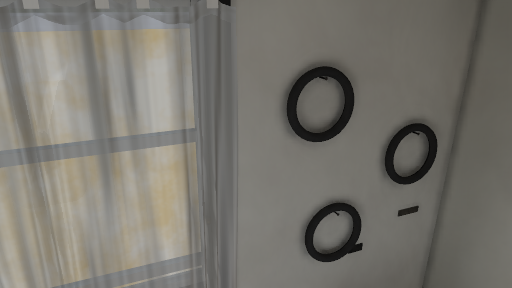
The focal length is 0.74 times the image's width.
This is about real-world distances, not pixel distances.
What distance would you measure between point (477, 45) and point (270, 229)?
94.5 centimetres

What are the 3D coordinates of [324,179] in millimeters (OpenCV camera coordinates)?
(228, 118, 1263)

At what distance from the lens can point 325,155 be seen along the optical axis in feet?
4.03

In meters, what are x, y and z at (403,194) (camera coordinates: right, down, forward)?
(0.560, 0.192, 1.440)

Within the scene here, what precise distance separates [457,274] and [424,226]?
0.710 ft

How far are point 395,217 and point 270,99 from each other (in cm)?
75.2

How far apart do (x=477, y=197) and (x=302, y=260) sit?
0.68 m

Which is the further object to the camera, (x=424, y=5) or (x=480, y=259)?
(x=480, y=259)

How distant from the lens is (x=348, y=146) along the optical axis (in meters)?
1.25

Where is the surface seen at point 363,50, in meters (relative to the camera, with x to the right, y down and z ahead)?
(0.325, -0.283, 1.148)

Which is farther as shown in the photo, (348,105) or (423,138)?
(423,138)

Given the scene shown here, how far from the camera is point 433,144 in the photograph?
4.483ft

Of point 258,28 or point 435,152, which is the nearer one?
point 258,28

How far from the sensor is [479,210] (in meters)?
1.38

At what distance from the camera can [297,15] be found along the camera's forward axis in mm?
1027

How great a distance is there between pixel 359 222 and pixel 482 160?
0.49 m

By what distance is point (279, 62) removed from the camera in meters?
1.05

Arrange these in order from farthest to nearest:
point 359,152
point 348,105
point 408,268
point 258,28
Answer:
point 408,268 → point 359,152 → point 348,105 → point 258,28

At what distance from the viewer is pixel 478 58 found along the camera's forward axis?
130.5cm

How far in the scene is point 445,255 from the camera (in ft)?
5.09

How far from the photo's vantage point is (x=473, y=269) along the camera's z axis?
1.44 meters

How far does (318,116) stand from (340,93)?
0.10 meters

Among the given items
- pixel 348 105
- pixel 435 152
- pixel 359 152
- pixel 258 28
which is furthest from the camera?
pixel 435 152
